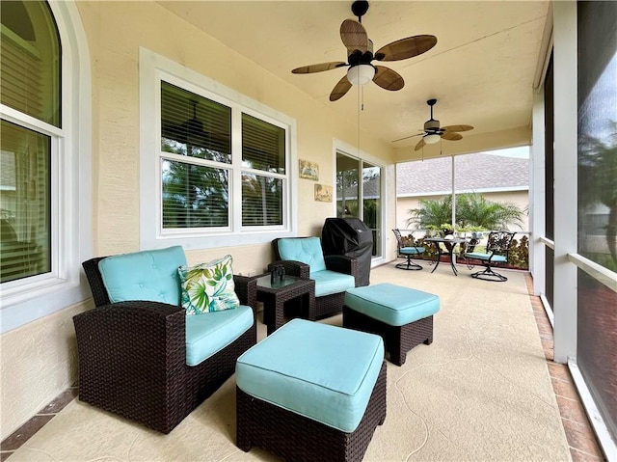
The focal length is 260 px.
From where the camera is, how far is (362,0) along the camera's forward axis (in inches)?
86.0

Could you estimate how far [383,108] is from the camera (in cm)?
443

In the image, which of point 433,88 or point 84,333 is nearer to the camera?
point 84,333

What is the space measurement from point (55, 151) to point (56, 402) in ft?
5.00

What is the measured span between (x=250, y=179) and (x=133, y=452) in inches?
102

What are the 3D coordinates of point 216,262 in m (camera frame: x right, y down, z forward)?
(-0.71, 0.25, 2.03)

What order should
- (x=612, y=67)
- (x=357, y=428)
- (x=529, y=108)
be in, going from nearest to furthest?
(x=357, y=428), (x=612, y=67), (x=529, y=108)

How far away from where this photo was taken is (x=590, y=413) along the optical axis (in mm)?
1422

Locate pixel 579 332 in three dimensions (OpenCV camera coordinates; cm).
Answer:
(196, 73, 190)

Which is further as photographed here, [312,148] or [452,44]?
[312,148]

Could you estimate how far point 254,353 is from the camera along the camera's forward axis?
50.5 inches

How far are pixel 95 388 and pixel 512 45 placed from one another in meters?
4.67

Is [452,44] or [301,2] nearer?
[301,2]

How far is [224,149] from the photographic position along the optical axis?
9.55ft

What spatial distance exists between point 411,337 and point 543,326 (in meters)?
1.68

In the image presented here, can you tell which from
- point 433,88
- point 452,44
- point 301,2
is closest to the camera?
point 301,2

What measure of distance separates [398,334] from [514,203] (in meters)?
6.21

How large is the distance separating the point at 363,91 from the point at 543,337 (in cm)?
359

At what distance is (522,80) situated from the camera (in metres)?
3.55

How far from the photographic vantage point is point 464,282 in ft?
14.7

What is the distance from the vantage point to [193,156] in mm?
2643

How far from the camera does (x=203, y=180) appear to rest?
275cm

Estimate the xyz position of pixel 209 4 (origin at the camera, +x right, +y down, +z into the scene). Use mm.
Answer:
(-863, -1979, 2299)
